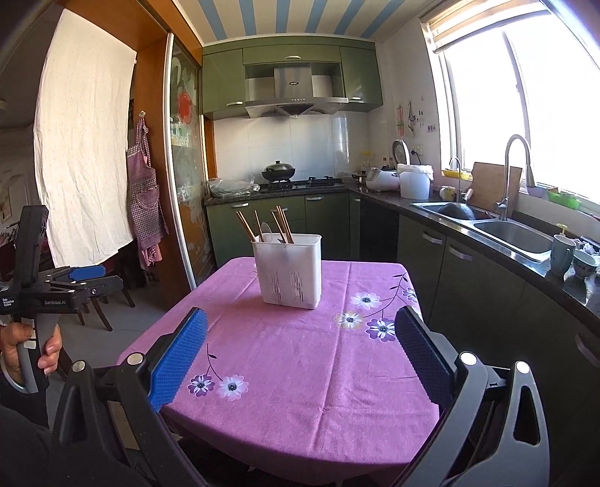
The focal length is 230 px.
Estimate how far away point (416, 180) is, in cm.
125.7
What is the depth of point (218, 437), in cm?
23.0
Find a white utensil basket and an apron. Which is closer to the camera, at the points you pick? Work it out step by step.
White utensil basket: pixel (288, 269), depth: about 48.2 cm
Apron: pixel (150, 229), depth: about 130.8 cm
Comparison: 48.2 < 130.8
Closer: white utensil basket
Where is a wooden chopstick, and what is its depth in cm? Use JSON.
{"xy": [253, 237], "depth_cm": 50.0}
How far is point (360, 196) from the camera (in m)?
1.70
